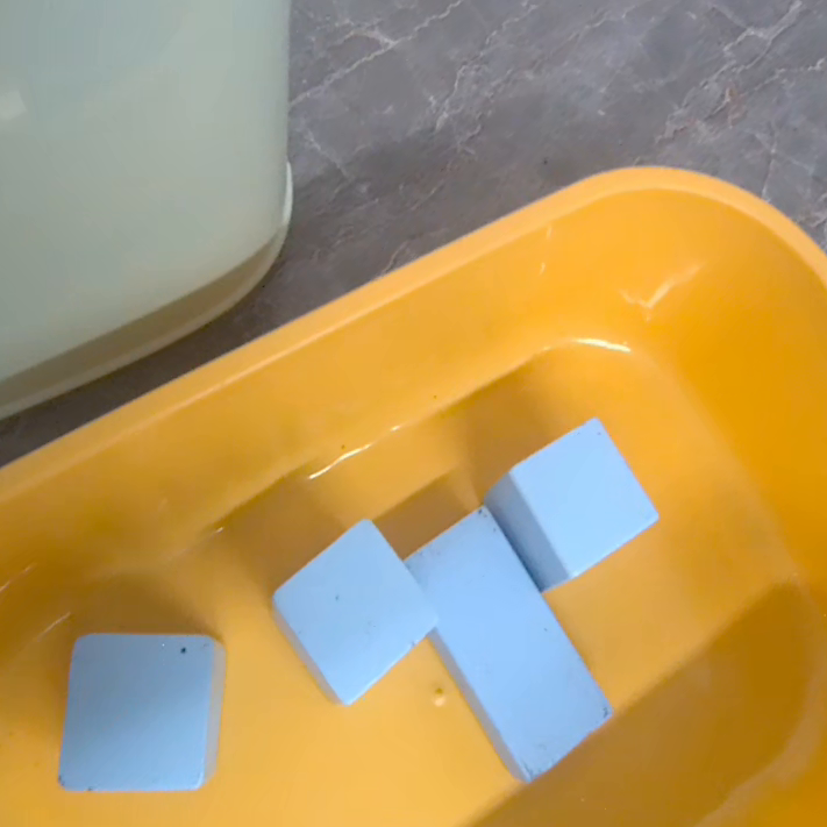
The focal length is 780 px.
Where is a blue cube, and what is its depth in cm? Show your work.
Pixel: (143, 711)
Opposite edges: (65, 712), (220, 715)
Apparent span = √((220 - 65)² + (715 - 712)²) = 155 px
True span ≈ 3.2 cm
Depth = focal length · true span / apparent span = 780 · 3.2 / 155 = 16.1 cm
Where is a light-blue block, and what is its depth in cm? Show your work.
Pixel: (515, 663)
Opposite edges: (453, 676), (554, 615)
Apparent span = √((554 - 453)² + (676 - 615)²) = 118 px
True span ≈ 3.0 cm
Depth = focal length · true span / apparent span = 780 · 3.0 / 118 = 19.8 cm
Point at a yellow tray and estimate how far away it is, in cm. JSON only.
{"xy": [810, 789], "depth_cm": 20.8}
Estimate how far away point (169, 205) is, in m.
0.161
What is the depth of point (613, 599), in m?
0.224
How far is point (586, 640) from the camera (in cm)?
22.0
